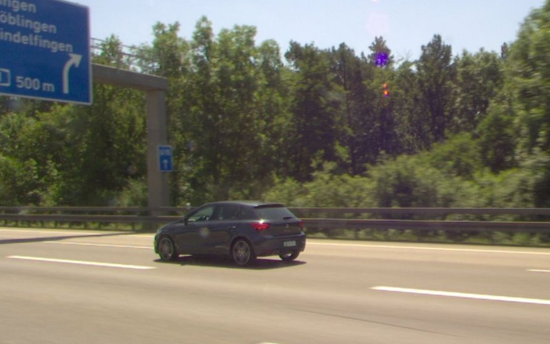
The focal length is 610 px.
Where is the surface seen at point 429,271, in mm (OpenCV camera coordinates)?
(3126, 1947, 11985)

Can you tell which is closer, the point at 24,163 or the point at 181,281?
the point at 181,281

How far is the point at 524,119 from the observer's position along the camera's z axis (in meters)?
28.8

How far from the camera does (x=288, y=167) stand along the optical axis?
3854 centimetres

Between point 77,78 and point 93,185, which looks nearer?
point 77,78

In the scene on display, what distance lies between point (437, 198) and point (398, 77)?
34.6 metres

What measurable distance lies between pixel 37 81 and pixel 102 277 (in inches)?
696

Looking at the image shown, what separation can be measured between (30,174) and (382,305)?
44069 millimetres

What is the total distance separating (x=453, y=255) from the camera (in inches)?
595

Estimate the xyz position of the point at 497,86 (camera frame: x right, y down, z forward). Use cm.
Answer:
(1918, -716, 5042)

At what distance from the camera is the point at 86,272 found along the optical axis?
13.3 meters

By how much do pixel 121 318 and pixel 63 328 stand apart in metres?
0.68

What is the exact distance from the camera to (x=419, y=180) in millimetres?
26740

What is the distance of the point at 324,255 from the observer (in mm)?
13426

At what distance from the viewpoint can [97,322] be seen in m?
7.90

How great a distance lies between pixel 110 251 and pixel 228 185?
20.0m

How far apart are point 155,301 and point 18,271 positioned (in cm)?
550

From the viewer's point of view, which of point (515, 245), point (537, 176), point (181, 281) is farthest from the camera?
point (537, 176)

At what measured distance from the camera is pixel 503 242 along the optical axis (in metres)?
18.5

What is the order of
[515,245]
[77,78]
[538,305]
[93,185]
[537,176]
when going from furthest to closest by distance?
1. [93,185]
2. [77,78]
3. [537,176]
4. [515,245]
5. [538,305]

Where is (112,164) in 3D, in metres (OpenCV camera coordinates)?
(-10.62, -0.46, 43.81)

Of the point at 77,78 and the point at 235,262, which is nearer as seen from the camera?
the point at 235,262

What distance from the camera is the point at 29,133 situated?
52281 mm
